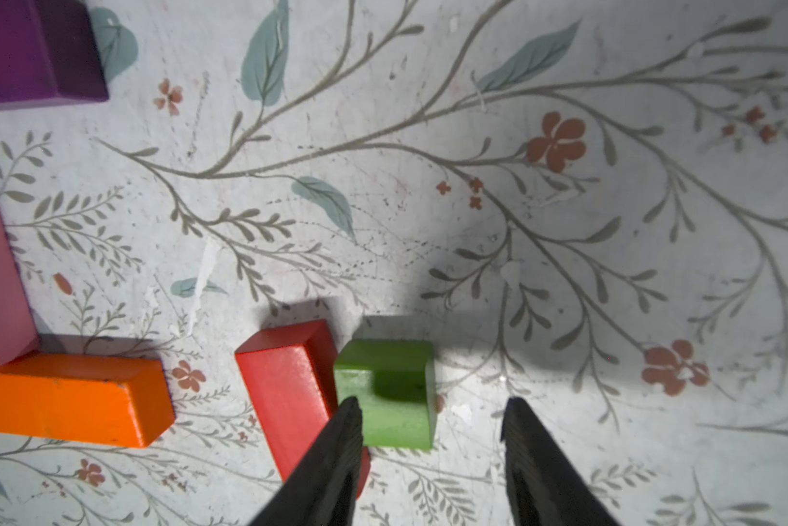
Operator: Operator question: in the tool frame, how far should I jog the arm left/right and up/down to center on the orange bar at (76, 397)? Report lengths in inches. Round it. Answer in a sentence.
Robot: To center the orange bar at (76, 397) on the tool axis, the gripper moves 6 inches to the left and 1 inch down.
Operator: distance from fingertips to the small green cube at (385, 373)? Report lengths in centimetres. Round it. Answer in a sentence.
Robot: From the fingertips, the distance to the small green cube at (385, 373) comes to 2 centimetres.
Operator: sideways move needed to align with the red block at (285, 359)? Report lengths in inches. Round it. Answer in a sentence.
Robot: The off-center distance of the red block at (285, 359) from the gripper centerline is 2 inches to the left.
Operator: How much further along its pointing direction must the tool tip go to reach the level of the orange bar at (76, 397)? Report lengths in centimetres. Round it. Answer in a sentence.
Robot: For the fingertips to be even with the orange bar at (76, 397), the arm must advance 2 centimetres.
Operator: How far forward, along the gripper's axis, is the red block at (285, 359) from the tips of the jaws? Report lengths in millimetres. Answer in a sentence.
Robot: The red block at (285, 359) lies ahead of the gripper tips, along the gripper axis, by 16 millimetres.
